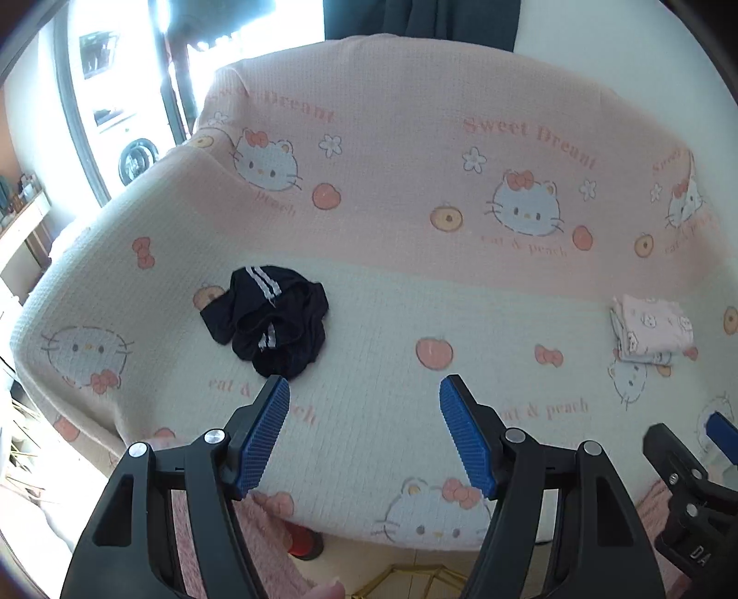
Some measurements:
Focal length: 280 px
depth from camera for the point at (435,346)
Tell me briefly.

The point at (435,346) sits about 411mm away.

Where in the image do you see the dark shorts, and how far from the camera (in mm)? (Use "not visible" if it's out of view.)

(271,323), 392mm

